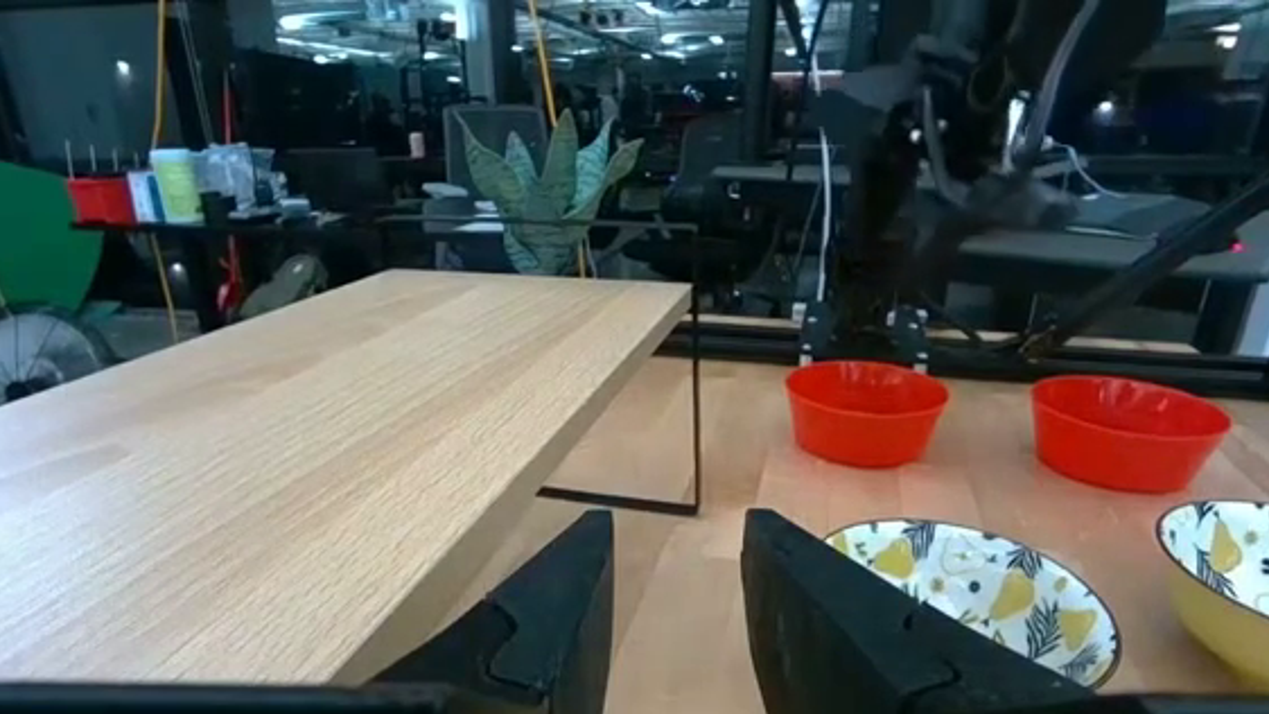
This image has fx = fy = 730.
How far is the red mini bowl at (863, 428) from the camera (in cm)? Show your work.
Actual size ≈ 10.3 cm
Edges: (793, 414), (940, 414)
Apparent size = 940 − 793 = 147 px
Depth = focal length × actual size ÷ apparent size = 730 × 10.3 ÷ 147 = 51.1 cm
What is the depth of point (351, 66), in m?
3.24
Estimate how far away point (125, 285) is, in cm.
328.4
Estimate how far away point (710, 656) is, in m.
0.36
